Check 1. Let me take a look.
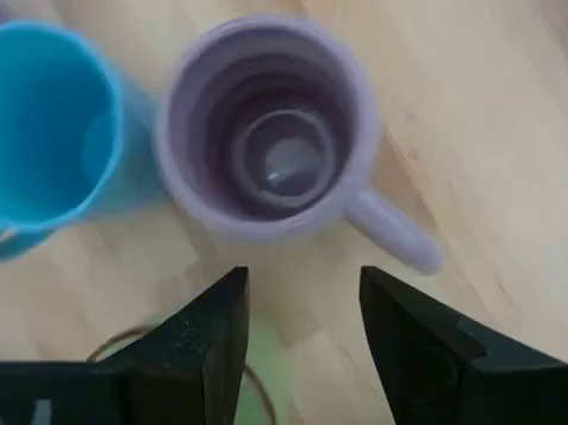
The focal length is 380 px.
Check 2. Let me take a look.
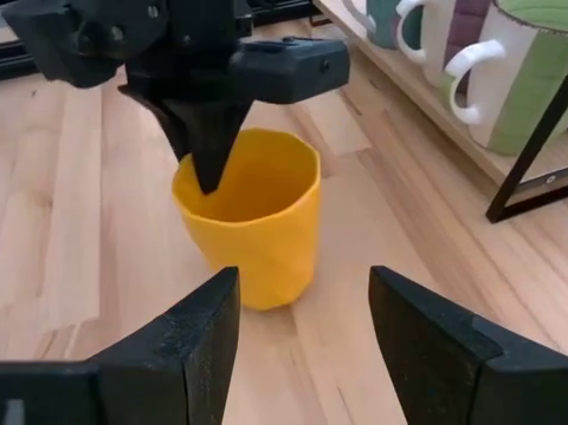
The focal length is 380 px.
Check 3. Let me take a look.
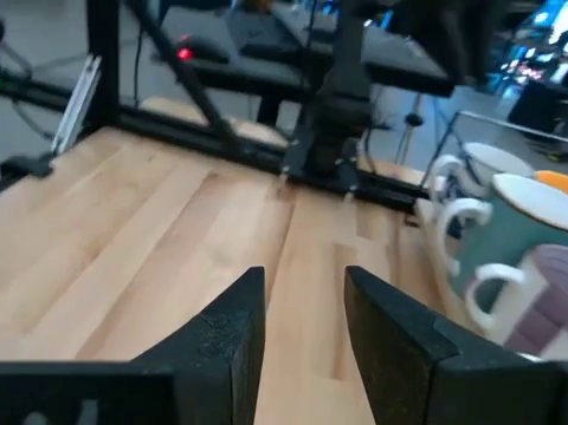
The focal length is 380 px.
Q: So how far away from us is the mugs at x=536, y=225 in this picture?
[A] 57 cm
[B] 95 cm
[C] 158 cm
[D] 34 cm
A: D
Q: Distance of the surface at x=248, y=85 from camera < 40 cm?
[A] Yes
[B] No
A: B
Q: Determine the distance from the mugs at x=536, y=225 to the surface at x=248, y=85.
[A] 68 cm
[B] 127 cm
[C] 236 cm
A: A
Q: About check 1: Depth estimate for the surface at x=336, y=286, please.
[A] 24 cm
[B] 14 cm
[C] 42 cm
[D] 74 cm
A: A
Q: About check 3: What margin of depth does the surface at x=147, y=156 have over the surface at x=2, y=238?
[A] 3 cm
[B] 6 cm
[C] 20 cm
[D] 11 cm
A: C
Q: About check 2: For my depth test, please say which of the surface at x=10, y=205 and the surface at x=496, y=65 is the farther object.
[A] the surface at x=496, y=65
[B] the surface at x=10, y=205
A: B
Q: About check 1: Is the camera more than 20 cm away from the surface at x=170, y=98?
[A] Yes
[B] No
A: B
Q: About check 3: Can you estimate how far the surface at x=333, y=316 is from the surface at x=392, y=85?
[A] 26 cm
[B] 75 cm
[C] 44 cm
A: B
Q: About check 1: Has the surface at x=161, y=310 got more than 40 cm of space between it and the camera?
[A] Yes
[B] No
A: B
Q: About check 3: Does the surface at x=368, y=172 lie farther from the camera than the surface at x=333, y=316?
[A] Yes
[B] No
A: A
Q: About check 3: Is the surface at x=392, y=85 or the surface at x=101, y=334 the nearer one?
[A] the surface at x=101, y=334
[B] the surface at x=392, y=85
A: A
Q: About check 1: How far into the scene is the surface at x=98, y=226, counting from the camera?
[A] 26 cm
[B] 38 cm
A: A
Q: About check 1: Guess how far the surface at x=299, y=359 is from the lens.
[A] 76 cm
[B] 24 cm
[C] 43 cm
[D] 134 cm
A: B
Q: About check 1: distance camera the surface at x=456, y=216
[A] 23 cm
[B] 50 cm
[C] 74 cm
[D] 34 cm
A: A
